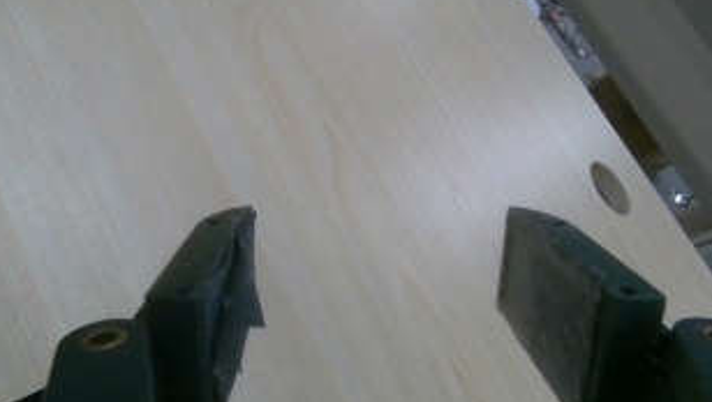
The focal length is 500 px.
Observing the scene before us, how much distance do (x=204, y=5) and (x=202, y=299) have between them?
0.733ft

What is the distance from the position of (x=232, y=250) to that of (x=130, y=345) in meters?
0.03

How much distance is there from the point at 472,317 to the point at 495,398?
1.61 inches

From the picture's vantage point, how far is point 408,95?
321 mm

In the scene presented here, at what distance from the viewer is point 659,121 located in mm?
752

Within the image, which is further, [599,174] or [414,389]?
[599,174]

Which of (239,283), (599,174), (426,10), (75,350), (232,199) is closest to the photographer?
(75,350)

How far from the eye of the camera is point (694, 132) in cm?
73.1

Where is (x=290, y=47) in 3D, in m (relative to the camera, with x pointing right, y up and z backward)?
(-0.037, 0.085, -0.277)

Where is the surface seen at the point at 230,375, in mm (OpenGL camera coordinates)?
(-21, -29, -81)

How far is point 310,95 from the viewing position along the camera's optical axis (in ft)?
0.88

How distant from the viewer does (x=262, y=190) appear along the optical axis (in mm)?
224

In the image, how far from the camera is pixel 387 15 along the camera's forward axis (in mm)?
350

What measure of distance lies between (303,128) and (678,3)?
2.233 ft

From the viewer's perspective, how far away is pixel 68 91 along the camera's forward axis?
191mm

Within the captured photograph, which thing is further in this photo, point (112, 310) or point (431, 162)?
point (431, 162)

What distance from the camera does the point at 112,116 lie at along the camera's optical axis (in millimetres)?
197

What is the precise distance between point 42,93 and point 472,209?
0.754 feet

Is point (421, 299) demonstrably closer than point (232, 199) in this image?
No

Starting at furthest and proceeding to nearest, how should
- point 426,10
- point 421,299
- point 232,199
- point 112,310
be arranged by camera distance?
1. point 426,10
2. point 421,299
3. point 232,199
4. point 112,310

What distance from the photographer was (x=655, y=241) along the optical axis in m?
0.44

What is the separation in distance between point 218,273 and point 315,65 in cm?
22.2

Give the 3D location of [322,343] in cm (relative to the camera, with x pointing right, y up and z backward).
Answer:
(-1.4, -5.9, -20.8)
